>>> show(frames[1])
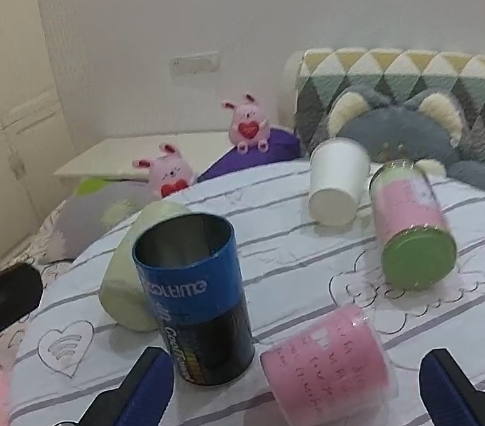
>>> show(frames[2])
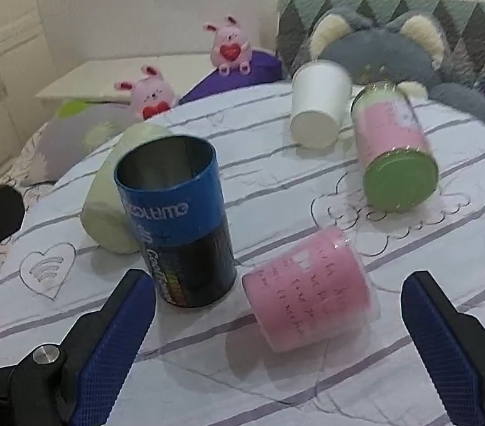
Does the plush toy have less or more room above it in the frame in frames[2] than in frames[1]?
less
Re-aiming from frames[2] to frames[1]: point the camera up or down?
up
